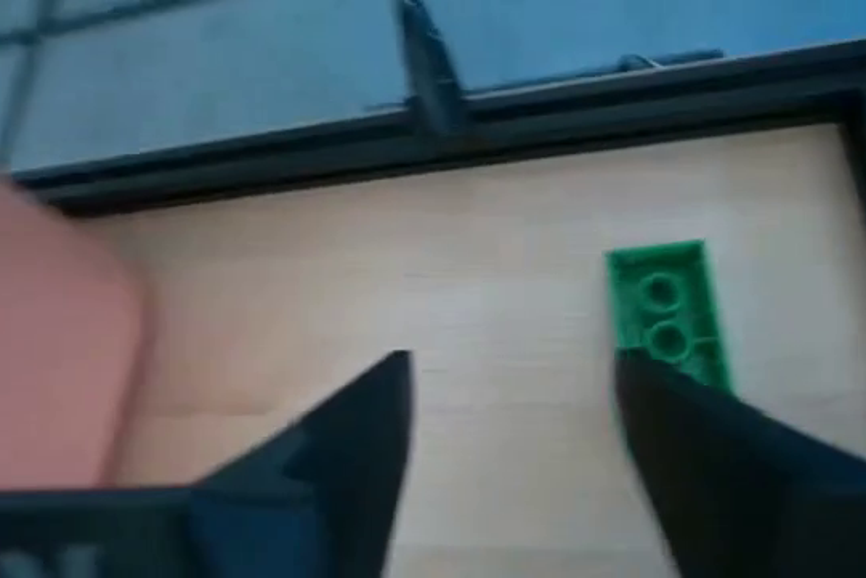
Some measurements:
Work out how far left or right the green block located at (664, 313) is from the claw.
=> right: 5.0 cm
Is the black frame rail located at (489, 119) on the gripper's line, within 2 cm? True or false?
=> false
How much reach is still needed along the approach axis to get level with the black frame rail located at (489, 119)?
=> 11.2 cm
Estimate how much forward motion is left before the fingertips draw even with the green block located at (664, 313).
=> 5.2 cm
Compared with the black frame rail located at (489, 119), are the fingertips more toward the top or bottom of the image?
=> bottom
